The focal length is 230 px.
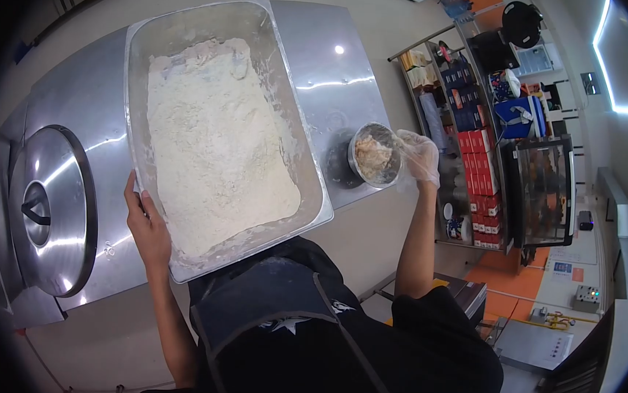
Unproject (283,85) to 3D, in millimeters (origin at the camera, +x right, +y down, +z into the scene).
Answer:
(-63, -221, 410)

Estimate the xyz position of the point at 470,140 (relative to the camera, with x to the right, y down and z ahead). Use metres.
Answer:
(1.234, -0.448, 1.437)

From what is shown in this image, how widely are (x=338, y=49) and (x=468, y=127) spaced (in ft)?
4.60

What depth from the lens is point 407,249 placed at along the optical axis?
0.42 meters

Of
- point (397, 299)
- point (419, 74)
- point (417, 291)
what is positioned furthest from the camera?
point (419, 74)

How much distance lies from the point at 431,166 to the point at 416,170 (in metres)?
0.03

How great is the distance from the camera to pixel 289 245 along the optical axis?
45.0cm

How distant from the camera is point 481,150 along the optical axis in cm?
136.3

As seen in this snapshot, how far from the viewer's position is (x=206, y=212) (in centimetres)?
42.4

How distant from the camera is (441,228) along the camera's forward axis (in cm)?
195.6

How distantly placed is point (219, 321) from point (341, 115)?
0.58 meters

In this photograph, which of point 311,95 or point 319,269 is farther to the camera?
point 311,95

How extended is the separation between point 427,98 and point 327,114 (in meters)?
1.64

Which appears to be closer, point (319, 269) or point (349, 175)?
point (319, 269)

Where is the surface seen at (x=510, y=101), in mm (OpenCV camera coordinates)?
(1498, -745, 1126)

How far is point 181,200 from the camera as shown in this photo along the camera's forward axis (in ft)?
1.28

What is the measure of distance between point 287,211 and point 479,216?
5.934ft

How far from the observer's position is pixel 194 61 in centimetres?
42.3

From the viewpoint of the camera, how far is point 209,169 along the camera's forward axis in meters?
0.43

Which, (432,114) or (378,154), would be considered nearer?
(378,154)

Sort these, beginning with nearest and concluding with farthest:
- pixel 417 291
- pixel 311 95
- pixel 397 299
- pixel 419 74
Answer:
1. pixel 397 299
2. pixel 417 291
3. pixel 311 95
4. pixel 419 74

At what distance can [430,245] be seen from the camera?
39.9 cm

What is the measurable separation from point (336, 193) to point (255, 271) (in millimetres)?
350
